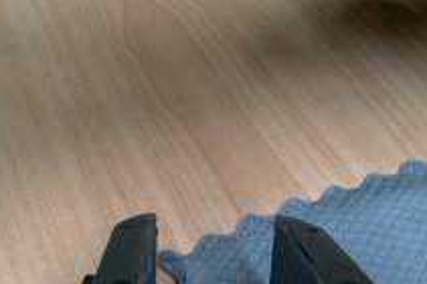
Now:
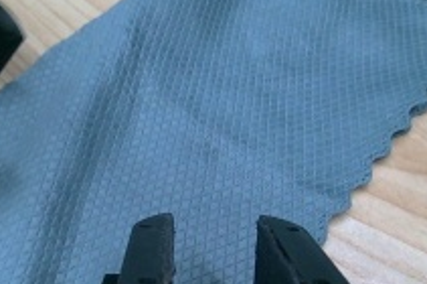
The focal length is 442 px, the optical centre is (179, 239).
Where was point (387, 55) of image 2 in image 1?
out of view
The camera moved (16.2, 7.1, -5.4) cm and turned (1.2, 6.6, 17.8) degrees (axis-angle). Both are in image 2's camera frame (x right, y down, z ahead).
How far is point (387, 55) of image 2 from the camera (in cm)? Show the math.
Match in image 1: out of view, so can't triangulate
Depth ≈ 16.9 cm
